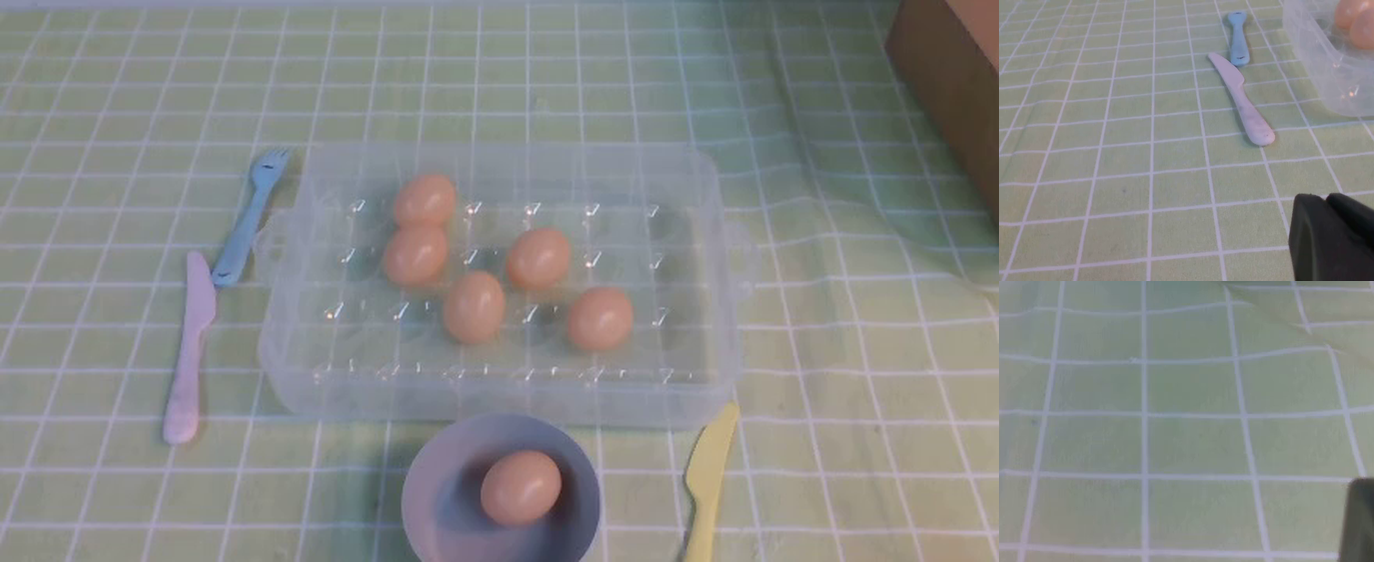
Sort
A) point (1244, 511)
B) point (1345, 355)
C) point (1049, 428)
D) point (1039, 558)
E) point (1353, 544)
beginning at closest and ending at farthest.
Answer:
point (1353, 544) < point (1039, 558) < point (1244, 511) < point (1049, 428) < point (1345, 355)

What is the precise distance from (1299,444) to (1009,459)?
0.430 ft

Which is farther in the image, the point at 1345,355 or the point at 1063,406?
the point at 1345,355

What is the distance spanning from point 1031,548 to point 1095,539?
0.025m

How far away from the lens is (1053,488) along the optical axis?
28.3cm

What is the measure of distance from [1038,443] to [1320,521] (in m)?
0.127

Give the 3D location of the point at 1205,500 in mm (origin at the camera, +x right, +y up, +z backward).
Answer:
(8, -33, -283)

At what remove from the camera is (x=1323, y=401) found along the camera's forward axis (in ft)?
1.086

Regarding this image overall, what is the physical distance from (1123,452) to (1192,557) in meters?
0.062

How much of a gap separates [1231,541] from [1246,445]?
0.178 ft

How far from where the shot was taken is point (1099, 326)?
36.6 centimetres

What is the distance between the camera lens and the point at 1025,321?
36.7 centimetres

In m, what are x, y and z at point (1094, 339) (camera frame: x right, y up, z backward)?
(-0.050, 0.045, -0.359)

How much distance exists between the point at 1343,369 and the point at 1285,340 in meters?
0.036

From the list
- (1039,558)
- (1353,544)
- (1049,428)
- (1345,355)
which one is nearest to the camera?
(1353,544)

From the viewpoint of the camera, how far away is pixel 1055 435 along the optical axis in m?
0.306

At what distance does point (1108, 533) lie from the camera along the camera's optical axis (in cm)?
26.7

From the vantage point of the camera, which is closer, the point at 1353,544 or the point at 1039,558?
the point at 1353,544

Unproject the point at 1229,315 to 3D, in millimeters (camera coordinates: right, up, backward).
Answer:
(24, 59, -376)

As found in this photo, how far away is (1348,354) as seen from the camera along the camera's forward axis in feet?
1.173

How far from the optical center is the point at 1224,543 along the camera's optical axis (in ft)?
0.880

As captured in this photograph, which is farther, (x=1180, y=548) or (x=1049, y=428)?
(x=1049, y=428)

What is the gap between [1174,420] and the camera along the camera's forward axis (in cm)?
31.7
